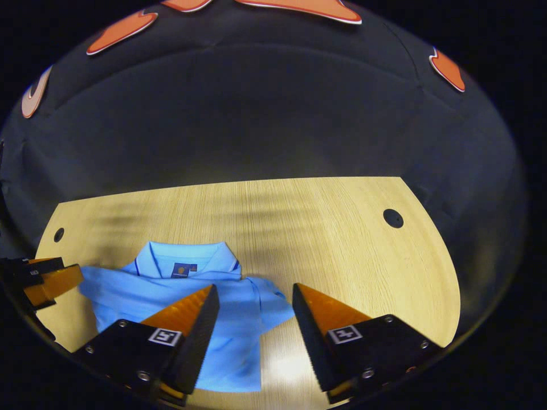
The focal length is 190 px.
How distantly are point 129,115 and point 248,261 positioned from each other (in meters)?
0.33

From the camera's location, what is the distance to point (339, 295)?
22.5cm

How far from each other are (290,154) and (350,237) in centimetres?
20.7

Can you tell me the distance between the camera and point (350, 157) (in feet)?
1.18

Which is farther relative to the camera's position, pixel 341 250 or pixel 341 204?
pixel 341 204

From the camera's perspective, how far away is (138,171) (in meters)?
0.30

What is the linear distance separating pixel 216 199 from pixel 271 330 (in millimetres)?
291

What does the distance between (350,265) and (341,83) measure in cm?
31.3

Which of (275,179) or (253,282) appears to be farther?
(275,179)

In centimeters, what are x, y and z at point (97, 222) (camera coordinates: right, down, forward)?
(-42.2, 4.6, 28.4)

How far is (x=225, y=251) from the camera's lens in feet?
0.86

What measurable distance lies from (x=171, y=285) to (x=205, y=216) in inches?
6.41

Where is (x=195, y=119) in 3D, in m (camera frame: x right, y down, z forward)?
(-0.113, -0.150, 0.231)

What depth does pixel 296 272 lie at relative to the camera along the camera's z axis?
254 mm

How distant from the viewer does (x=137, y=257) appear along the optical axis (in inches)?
9.23

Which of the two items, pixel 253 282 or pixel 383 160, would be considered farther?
pixel 383 160

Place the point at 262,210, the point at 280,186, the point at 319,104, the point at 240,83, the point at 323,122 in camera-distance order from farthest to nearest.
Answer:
1. the point at 280,186
2. the point at 262,210
3. the point at 323,122
4. the point at 319,104
5. the point at 240,83

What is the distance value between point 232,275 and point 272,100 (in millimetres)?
291

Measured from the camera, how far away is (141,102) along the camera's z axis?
17.4cm

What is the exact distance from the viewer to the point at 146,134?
0.23 m

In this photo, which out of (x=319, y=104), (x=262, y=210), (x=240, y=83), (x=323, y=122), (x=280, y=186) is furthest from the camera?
(x=280, y=186)

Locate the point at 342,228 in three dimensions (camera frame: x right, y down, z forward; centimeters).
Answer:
(12.8, 4.7, 32.1)

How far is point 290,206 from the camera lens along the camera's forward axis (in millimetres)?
356
